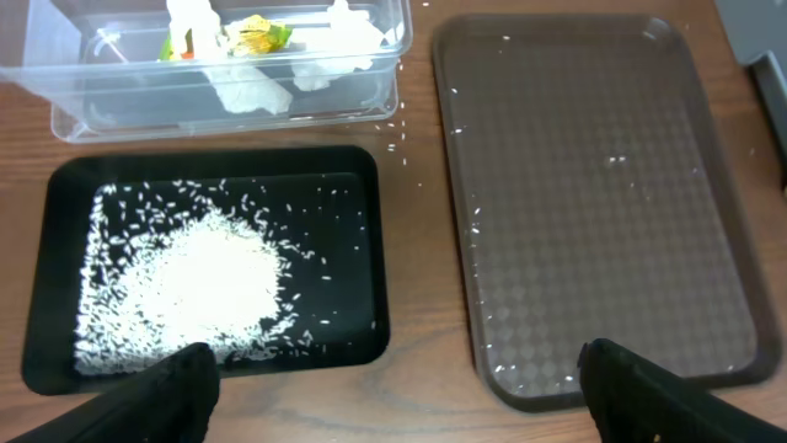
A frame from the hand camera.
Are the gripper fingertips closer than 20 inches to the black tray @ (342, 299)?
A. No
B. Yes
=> B. Yes
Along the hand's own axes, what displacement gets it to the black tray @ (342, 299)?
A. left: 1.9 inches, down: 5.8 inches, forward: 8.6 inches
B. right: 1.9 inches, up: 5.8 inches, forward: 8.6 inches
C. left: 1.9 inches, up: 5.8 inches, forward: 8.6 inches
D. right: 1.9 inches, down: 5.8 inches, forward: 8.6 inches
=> A. left: 1.9 inches, down: 5.8 inches, forward: 8.6 inches
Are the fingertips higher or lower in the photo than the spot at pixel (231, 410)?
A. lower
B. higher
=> B. higher
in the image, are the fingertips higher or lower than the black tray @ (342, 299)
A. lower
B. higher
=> A. lower
